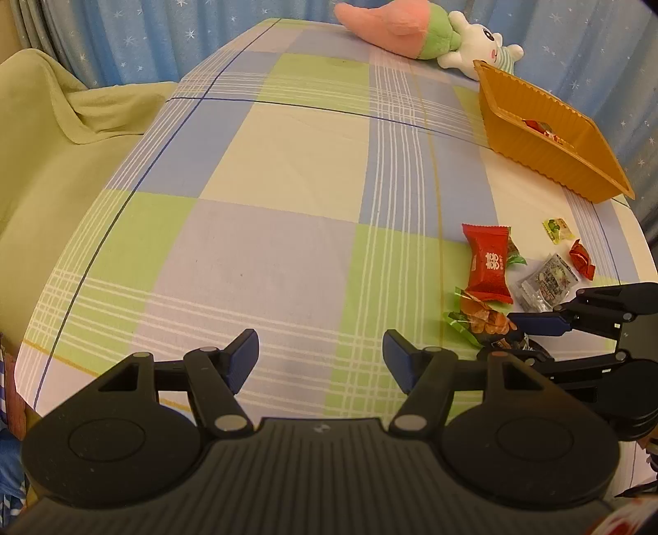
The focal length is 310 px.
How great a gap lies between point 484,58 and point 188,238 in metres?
0.58

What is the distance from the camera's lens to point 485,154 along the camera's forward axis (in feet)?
1.13

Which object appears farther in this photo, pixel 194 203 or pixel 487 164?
pixel 487 164

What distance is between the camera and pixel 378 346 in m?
0.21

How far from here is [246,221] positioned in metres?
0.26

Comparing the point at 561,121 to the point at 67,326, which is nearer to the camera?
the point at 67,326

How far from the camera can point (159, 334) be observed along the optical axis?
0.20m

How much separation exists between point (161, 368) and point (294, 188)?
22.2 cm

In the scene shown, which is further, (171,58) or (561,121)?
(171,58)

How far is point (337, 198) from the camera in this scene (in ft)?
0.91

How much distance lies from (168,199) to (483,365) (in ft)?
0.92

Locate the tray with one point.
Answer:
(547, 136)

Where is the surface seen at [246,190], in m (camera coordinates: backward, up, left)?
(-0.275, 0.066, 0.069)

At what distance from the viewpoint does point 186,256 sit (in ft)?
0.77

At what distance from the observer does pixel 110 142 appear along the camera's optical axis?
0.80 m

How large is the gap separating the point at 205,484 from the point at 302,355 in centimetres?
16.5

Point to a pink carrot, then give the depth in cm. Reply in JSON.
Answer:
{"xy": [419, 37], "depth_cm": 41.0}

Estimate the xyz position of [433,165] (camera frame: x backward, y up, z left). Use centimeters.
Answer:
(-31.8, 10.8, -12.5)

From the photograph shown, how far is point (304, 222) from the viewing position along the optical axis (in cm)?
26.1
